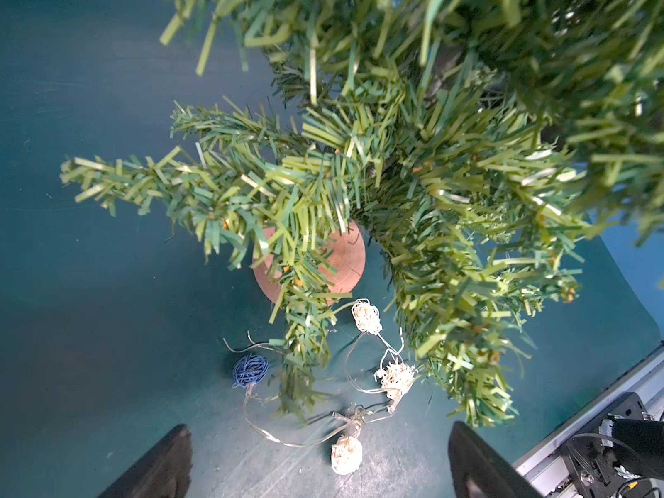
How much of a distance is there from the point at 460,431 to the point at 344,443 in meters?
0.195

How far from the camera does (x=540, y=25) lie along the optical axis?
0.088 m

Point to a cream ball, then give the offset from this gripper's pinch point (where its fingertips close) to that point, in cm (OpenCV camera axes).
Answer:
(345,455), offset (1.6, 11.4, 14.5)

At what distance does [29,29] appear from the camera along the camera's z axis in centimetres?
28.1

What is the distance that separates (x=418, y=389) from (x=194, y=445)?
0.735ft

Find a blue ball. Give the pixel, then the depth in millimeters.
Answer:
(250,369), 229 millimeters

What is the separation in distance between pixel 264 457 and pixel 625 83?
0.944ft

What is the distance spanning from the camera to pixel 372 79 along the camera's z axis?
0.358ft

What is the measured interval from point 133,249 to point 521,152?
288mm

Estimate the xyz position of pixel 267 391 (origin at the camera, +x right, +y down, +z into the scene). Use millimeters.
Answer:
(-59, 122, 245)

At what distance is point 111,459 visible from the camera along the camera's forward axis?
189 mm

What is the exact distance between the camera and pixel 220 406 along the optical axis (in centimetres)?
22.7

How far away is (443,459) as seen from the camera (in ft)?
0.935

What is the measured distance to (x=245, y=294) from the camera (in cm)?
26.7

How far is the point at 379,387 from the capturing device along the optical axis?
286 millimetres

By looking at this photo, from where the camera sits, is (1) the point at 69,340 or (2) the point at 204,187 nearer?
(2) the point at 204,187

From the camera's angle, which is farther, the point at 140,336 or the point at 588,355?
the point at 588,355

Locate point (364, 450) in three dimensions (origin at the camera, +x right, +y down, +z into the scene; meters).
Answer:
(0.030, 0.182, 0.259)

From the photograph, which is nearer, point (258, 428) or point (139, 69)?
point (258, 428)
